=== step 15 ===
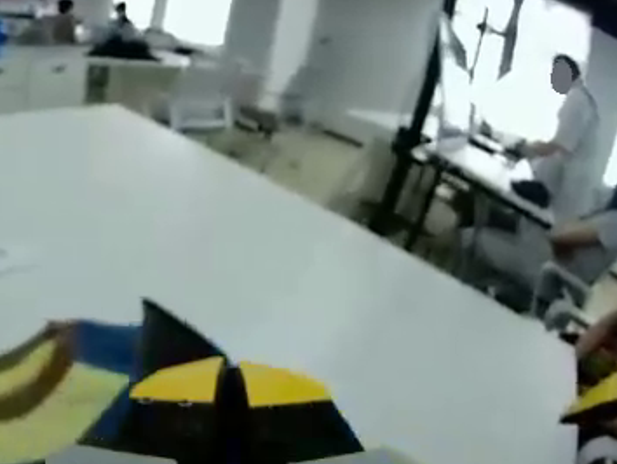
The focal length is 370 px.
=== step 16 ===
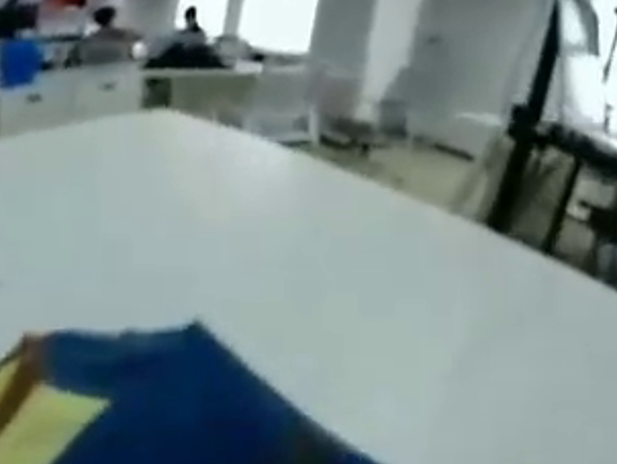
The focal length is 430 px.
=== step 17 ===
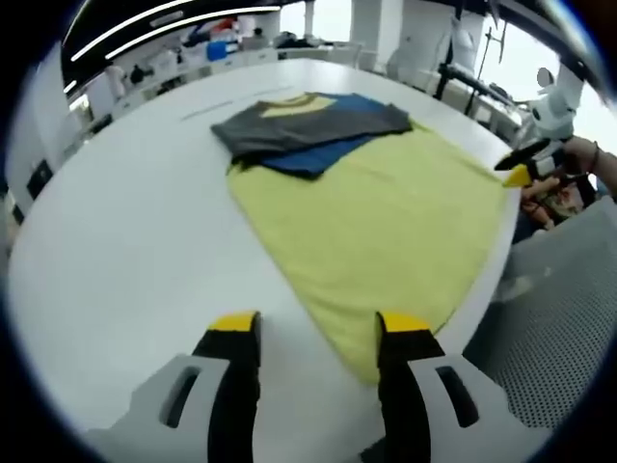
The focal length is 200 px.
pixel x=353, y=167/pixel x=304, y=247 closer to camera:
pixel x=304, y=247
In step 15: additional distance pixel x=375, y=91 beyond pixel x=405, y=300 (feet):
12.7
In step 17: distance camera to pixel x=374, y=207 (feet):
0.6
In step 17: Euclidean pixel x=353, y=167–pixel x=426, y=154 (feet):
0.4
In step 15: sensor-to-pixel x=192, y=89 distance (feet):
7.3
